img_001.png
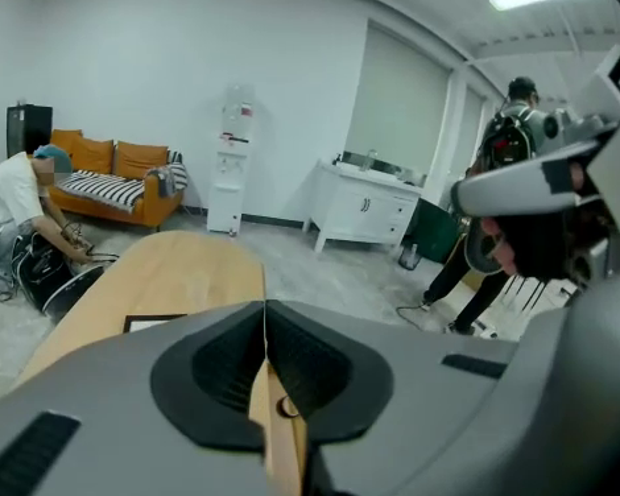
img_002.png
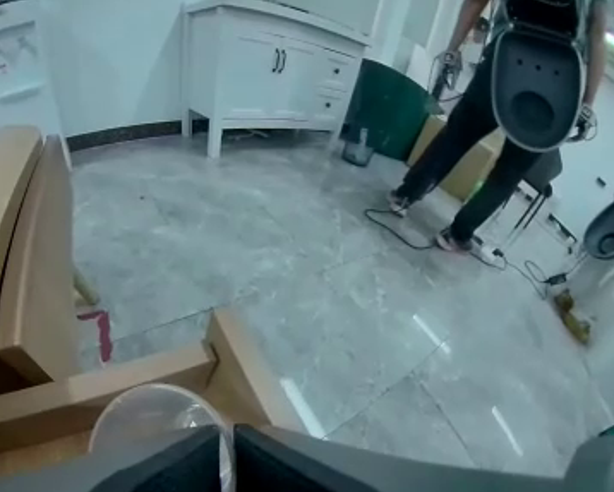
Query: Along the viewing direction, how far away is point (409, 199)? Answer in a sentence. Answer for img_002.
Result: By my estimate, point (409, 199) is 1.36 meters from the camera.
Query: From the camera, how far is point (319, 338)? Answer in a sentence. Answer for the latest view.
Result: By my estimate, point (319, 338) is 0.64 meters from the camera.
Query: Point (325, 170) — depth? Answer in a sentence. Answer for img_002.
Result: Point (325, 170) is at a depth of 1.56 meters.
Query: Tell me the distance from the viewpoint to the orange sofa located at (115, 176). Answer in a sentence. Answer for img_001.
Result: The camera sees the orange sofa located at (115, 176) at a depth of 1.09 meters.
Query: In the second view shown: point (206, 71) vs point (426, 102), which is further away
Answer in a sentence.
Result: Between point (426, 102) and point (206, 71), the one that lies farther from the camera is point (426, 102).
